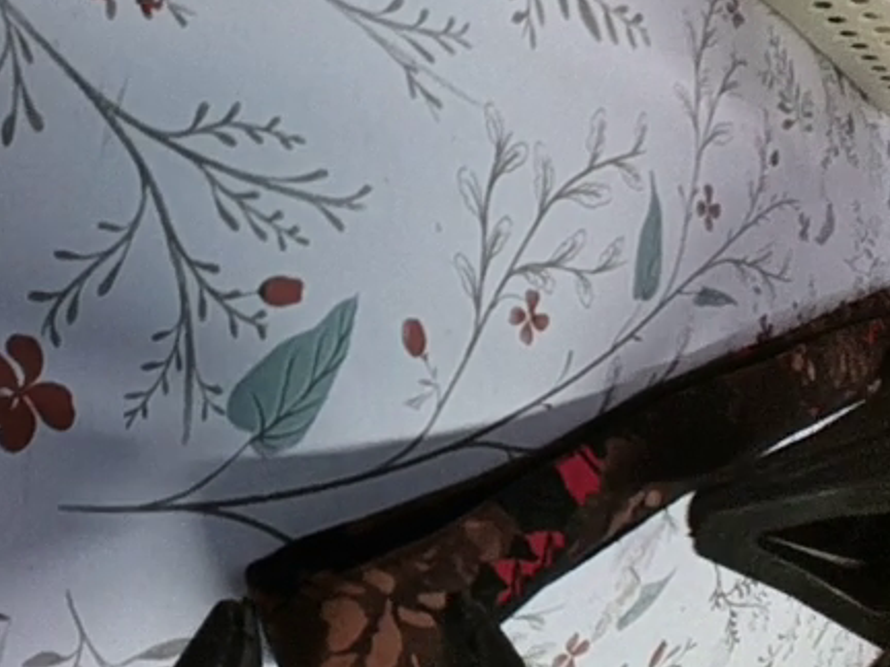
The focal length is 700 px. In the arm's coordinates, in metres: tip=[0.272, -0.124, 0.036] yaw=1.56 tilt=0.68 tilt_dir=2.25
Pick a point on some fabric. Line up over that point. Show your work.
Fabric: pixel (351, 598)
Where the gripper would land: (293, 583)
Error right in the picture ≈ 0.008 m
Error up in the picture ≈ -0.003 m
Picture right, in the arm's axes = (cos(yaw), sin(yaw)) = (cos(1.56), sin(1.56)) = (0.011, 1.000)
Picture up, in the arm's axes = (-sin(yaw), cos(yaw)) = (-1.000, 0.011)
Move = error right × picture right + error up × picture up = 0.008 × (0.011, 1.000) + (-0.003) × (-1.000, 0.011) = (0.003, 0.008) m
Goal = tip + move = (0.272, -0.124) + (0.003, 0.008) = (0.275, -0.116) m
Distance to move = √(0.003² + 0.008²) = 0.009 m
Lined up before the move (within 0.02 m)? 0.009 < 0.02, so yes
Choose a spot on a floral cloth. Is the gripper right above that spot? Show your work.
Floral cloth: pixel (159, 227)
Where the gripper would land: (293, 583)
Error right in the picture ≈ -0.017 m
Error up in the picture ≈ 0.059 m
Picture right, in the arm's axes = (cos(yaw), sin(yaw)) = (cos(1.56), sin(1.56)) = (0.011, 1.000)
Picture up, in the arm's axes = (-sin(yaw), cos(yaw)) = (-1.000, 0.011)
Move = error right × picture right + error up × picture up = -0.017 × (0.011, 1.000) + 0.059 × (-1.000, 0.011) = (-0.059, -0.016) m
Goal = tip + move = (0.272, -0.124) + (-0.059, -0.016) = (0.213, -0.140) m
Distance to move = √((-0.059)² + (-0.016)²) = 0.061 m
Lined up (within 0.02 m)? 0.061 ≥ 0.02, so no
